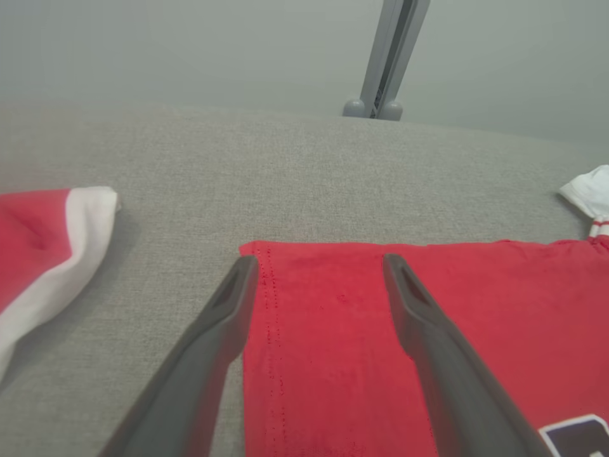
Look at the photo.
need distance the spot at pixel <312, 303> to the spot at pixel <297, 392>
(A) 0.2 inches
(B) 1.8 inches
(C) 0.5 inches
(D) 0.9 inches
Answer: B
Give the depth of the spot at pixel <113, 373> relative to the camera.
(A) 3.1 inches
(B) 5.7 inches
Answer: B
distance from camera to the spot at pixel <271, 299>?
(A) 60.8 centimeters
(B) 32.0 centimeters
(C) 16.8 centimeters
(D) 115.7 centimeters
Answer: C
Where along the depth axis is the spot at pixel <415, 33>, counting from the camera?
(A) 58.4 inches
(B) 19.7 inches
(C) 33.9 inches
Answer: B
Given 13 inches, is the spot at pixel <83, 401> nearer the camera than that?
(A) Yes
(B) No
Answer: A
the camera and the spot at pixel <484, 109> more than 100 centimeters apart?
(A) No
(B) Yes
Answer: A
